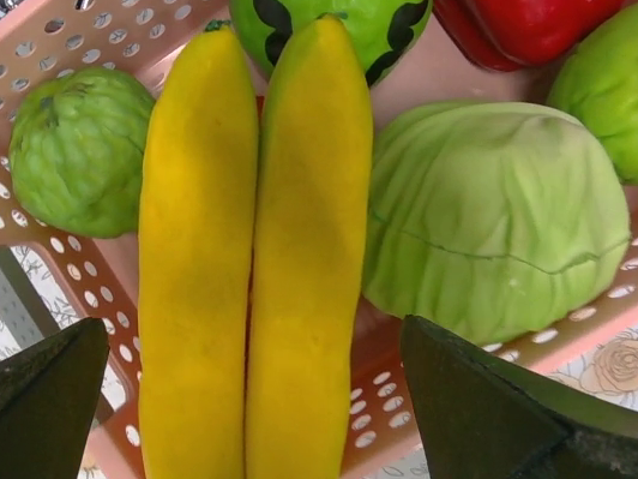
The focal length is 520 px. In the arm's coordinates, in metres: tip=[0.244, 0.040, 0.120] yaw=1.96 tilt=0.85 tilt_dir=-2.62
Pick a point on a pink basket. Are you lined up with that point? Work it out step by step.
Pink basket: pixel (121, 25)
Going straight down, the gripper lands at: (258, 324)
Gap right in the image ≈ -0.068 m
Gap up in the image ≈ 0.119 m
Image right, in the arm's axes = (cos(yaw), sin(yaw)) = (cos(1.96), sin(1.96)) = (-0.379, 0.925)
Image up, in the arm's axes = (-sin(yaw), cos(yaw)) = (-0.925, -0.379)
Move = gap right × image right + gap up × image up = -0.068 × (-0.379, 0.925) + 0.119 × (-0.925, -0.379) = (-0.084, -0.108) m
Target = tip + move = (0.244, 0.040) + (-0.084, -0.108) = (0.160, -0.068) m
Length of the move = √((-0.084)² + (-0.108)²) = 0.137 m
Lined up (within 0.02 m)? 0.137 ≥ 0.02, so no
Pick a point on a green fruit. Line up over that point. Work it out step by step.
Green fruit: pixel (79, 133)
Going straight down, the gripper lands at: (258, 324)
Gap right in the image ≈ -0.072 m
Gap up in the image ≈ 0.066 m
Image right, in the arm's axes = (cos(yaw), sin(yaw)) = (cos(1.96), sin(1.96)) = (-0.379, 0.925)
Image up, in the arm's axes = (-sin(yaw), cos(yaw)) = (-0.925, -0.379)
Move = gap right × image right + gap up × image up = -0.072 × (-0.379, 0.925) + 0.066 × (-0.925, -0.379) = (-0.034, -0.092) m
Target = tip + move = (0.244, 0.040) + (-0.034, -0.092) = (0.210, -0.052) m
Length of the move = √((-0.034)² + (-0.092)²) = 0.098 m
Lined up before moving (within 0.02 m)? 0.098 ≥ 0.02, so no
